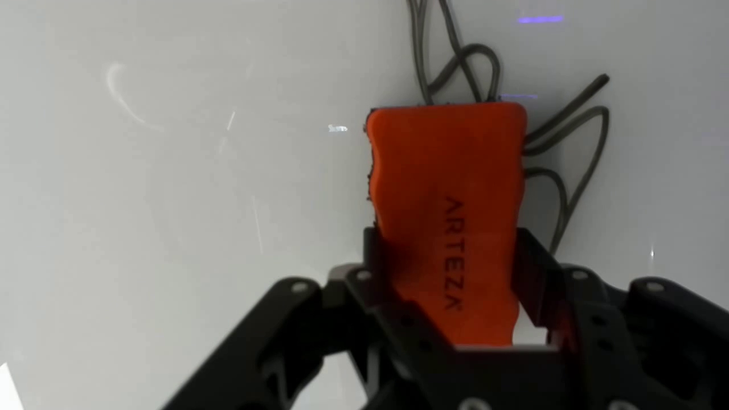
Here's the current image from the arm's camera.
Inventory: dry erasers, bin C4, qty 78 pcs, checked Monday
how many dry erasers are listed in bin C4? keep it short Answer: 78 pcs
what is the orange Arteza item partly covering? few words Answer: dark curvy lines
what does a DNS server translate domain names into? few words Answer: IP addresses
Estimate the extra distance from the camera to the scribble seen at (564, 213) compared with the orange-red Arteza whiteboard eraser seen at (433, 211). Answer: 31 mm
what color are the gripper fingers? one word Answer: Black
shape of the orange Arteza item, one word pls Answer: Rectangular
